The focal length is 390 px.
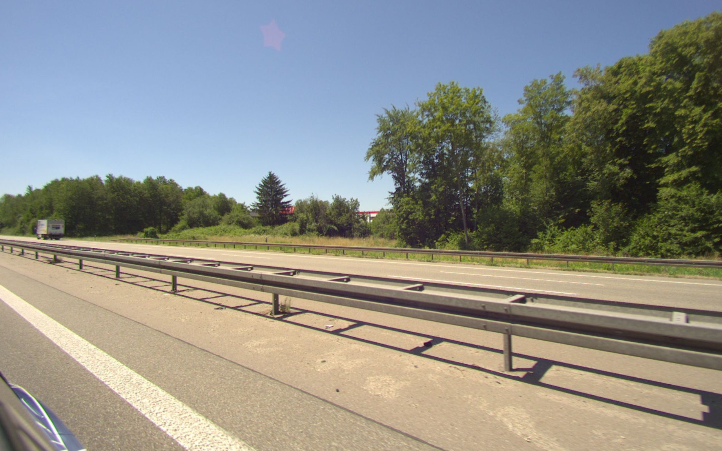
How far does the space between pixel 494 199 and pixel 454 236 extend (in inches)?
517

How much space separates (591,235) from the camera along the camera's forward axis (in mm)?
35825

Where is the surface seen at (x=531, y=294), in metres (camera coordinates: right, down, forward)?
(4.18, 1.64, 9.64)

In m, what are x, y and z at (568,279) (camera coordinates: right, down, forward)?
(7.87, 1.97, 14.90)

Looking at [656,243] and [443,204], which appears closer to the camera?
[656,243]

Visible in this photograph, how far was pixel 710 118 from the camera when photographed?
97.6 ft

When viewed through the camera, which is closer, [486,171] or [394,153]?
[394,153]

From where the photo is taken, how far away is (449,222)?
150 feet

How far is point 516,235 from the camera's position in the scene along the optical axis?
3869 centimetres

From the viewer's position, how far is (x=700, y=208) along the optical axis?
95.1 feet

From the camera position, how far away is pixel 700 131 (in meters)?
29.4

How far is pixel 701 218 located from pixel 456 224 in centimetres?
2200

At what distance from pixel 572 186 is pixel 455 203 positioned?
13.1m

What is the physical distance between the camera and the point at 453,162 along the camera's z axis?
42.0m

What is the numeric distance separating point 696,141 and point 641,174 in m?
9.01

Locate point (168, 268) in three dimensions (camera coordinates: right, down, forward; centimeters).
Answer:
(-424, 93, 861)

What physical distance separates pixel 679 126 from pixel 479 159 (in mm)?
16512

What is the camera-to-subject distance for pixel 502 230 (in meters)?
39.0

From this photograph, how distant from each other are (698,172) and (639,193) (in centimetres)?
934

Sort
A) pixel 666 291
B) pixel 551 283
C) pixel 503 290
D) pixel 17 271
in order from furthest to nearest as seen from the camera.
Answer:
pixel 17 271 > pixel 551 283 > pixel 666 291 > pixel 503 290

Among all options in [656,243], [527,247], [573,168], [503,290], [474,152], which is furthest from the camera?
[573,168]

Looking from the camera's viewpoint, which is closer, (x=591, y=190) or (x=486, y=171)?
(x=591, y=190)

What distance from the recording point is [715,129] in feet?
97.1
